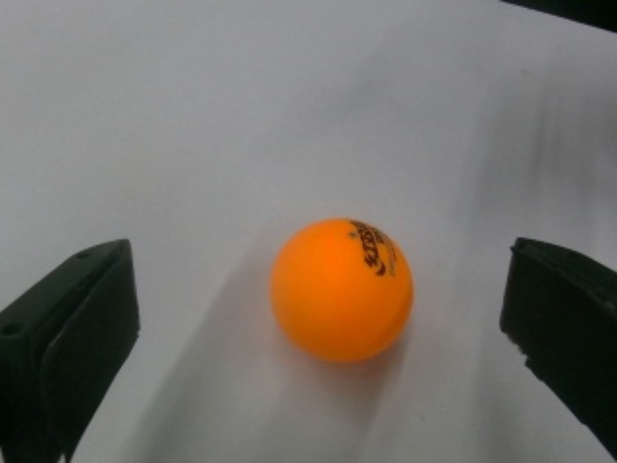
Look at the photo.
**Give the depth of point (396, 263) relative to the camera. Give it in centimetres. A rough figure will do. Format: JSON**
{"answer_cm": 11}

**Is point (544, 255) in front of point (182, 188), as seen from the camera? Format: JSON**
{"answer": true}

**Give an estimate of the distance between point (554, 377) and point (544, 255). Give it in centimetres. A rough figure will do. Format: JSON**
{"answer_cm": 2}

